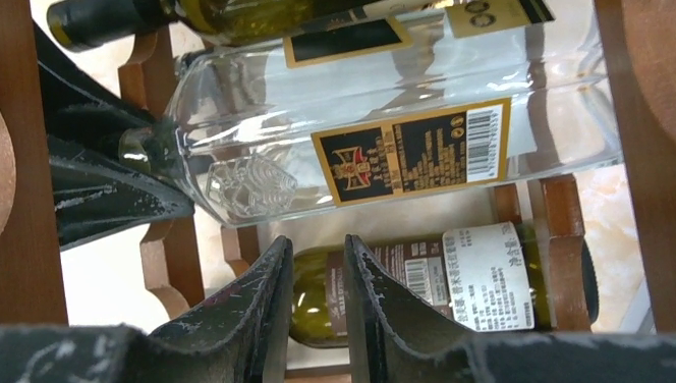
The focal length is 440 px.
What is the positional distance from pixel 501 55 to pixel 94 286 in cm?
39.8

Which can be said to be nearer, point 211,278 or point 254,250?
point 254,250

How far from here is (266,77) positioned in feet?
0.56

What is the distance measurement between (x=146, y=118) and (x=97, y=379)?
215 millimetres

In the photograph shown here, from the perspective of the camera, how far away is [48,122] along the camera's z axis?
0.21 meters

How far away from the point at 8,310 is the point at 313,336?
0.19 meters

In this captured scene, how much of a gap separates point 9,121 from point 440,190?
15.8cm

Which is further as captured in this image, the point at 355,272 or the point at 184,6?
the point at 184,6

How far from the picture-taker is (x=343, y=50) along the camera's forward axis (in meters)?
0.17

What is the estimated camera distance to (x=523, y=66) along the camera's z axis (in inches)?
6.17

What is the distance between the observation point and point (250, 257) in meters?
0.35

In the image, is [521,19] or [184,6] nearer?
[521,19]

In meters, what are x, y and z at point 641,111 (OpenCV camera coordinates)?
(0.076, -0.020, 0.111)

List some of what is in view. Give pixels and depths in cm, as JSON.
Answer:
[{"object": "rack", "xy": [657, 90], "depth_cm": 10.7}]

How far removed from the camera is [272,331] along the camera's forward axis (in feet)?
0.33

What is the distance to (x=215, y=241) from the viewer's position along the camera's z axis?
0.39 m

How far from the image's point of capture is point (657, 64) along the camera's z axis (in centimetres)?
10.8

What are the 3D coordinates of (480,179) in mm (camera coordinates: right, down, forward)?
(58, -5, 180)
